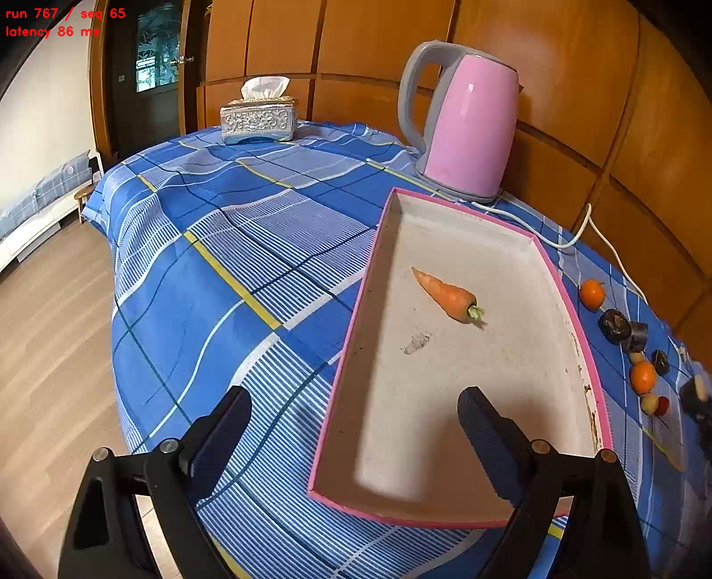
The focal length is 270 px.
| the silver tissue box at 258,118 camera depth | 45 cm |
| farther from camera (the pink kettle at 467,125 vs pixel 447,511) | the pink kettle at 467,125 |
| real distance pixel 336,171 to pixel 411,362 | 32 cm |
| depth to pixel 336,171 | 37 cm |
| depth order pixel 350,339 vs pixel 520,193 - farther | pixel 520,193 |
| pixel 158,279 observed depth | 21 cm |
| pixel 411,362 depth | 16 cm |
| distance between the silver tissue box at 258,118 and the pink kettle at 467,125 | 42 cm |
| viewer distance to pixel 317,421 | 14 cm |
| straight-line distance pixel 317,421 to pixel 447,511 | 9 cm |
